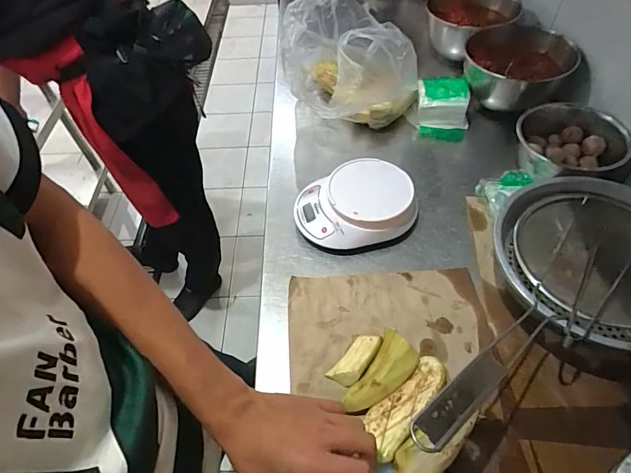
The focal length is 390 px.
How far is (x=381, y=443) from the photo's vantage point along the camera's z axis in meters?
0.43

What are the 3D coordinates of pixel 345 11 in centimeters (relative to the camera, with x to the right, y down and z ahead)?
(5.9, -43.7, 75.6)

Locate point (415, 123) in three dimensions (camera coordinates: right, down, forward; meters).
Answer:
(0.207, -0.235, 0.807)

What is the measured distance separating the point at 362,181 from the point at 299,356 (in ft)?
0.97

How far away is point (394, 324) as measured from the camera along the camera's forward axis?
547 millimetres

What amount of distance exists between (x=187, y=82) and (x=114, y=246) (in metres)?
0.61

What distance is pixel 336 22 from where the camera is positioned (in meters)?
0.76

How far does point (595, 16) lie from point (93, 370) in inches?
46.28

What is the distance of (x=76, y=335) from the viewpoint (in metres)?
0.28

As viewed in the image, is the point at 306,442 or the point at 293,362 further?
the point at 293,362

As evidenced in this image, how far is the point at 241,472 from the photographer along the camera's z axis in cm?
35.9

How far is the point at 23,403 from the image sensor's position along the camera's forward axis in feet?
0.71

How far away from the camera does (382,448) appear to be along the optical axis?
0.42 metres

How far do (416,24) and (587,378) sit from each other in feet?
3.43

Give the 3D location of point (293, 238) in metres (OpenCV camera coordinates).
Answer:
(-0.037, 0.004, 0.642)

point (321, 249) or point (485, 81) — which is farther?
point (485, 81)

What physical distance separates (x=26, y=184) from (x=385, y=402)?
1.385 ft

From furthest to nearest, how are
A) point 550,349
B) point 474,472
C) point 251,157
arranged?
point 251,157, point 550,349, point 474,472

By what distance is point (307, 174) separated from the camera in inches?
29.22

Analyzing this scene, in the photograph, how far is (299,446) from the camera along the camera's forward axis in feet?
1.19

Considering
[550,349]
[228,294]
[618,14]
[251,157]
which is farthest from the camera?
[251,157]

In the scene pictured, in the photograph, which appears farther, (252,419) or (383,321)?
(383,321)

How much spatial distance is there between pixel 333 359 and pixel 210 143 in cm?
199.2
